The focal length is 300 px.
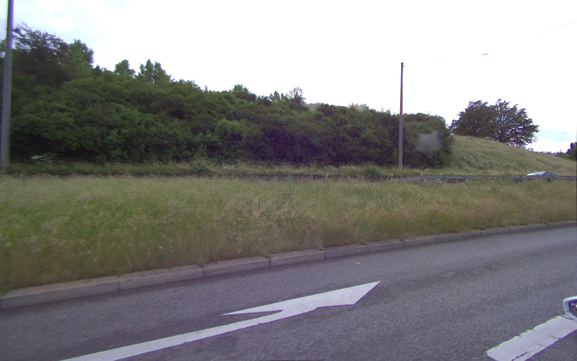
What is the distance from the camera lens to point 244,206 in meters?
6.61

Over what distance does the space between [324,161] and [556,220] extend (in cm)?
1874

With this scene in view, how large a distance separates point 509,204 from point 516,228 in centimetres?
77

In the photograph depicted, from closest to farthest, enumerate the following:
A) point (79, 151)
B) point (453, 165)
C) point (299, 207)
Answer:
point (299, 207) < point (79, 151) < point (453, 165)

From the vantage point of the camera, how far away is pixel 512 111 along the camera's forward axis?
5865 cm

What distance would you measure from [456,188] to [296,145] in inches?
597

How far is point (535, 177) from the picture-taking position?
14.9 meters

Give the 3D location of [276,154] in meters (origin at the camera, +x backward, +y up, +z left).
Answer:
(-26.83, 2.44, 1.34)

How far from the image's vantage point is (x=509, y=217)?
9627 mm

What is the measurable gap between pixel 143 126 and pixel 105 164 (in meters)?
3.99

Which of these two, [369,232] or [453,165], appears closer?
[369,232]

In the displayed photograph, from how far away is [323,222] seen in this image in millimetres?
6559

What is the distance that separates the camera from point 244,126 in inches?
990

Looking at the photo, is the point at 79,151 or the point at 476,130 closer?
the point at 79,151

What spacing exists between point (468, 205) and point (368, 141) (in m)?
22.4

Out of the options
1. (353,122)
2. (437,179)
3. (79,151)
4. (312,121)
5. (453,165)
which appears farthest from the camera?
(453,165)

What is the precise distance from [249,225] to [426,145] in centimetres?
3154

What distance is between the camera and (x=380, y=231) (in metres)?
7.06

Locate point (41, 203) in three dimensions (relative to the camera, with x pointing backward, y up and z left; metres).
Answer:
(-5.18, -0.35, 4.35)

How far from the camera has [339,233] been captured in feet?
21.2

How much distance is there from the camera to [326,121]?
2903 cm

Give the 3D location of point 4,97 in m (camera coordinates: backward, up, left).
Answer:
(-16.05, 4.42, 15.50)
